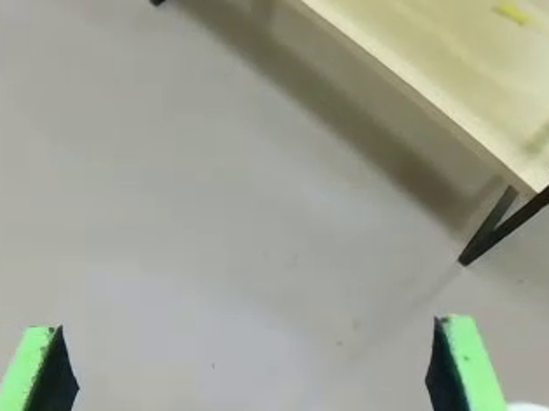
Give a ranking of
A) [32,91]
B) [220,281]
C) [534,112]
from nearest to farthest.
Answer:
[534,112] → [220,281] → [32,91]

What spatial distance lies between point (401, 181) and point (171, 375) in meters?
0.265

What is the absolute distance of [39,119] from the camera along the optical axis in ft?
1.846

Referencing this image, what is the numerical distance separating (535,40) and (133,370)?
410 millimetres

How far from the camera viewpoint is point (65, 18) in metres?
0.602

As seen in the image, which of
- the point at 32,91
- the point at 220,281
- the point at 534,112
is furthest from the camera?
the point at 32,91

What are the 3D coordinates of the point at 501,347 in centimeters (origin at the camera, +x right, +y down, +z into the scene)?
(20.0, 12.5, 52.4)

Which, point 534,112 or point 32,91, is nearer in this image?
point 534,112

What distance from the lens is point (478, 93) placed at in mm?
420

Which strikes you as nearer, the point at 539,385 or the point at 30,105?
the point at 539,385

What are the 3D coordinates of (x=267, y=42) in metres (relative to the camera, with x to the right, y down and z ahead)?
(-0.006, -0.160, 0.608)

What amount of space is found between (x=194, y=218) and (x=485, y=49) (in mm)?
278

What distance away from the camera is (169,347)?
505 mm

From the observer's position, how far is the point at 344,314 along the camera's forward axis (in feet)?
1.721

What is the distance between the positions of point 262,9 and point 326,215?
0.740 ft

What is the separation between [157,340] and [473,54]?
0.333 meters

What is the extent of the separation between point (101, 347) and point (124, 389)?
4.0 centimetres

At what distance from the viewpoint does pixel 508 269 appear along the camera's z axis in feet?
1.797

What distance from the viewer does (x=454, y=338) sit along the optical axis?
124 mm

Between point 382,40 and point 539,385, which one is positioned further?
point 539,385

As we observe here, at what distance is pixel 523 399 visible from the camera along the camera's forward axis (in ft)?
1.670

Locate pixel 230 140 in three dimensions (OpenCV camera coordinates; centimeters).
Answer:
(-3.9, -5.9, 57.0)

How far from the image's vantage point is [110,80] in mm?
581
